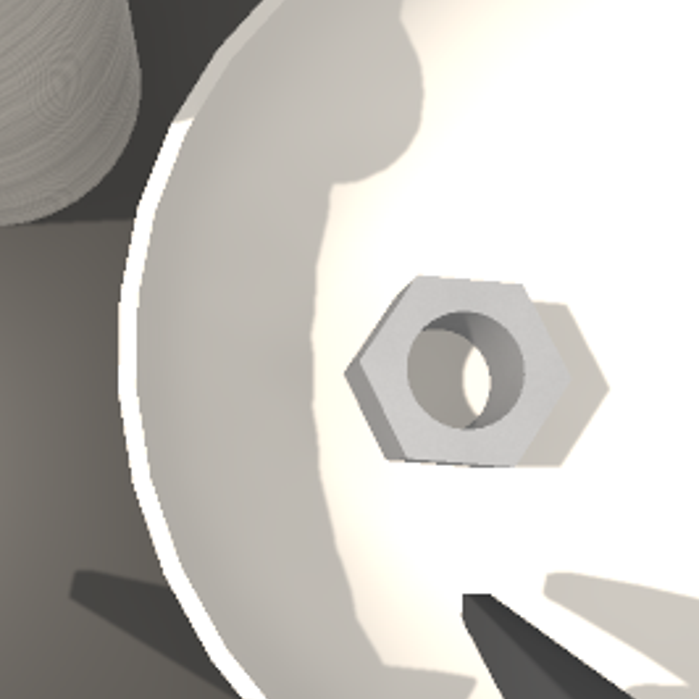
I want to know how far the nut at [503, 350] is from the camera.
about 17.6 cm
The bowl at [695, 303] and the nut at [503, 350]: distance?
about 5.5 cm
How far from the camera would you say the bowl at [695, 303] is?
about 20.0 cm
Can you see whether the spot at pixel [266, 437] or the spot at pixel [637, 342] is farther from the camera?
the spot at pixel [637, 342]
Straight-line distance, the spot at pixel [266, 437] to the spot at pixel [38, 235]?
about 7.4 cm
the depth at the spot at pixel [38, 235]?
about 17.9 cm
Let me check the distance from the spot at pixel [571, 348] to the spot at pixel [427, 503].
about 5.1 cm
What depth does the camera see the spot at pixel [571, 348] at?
about 19.3 cm
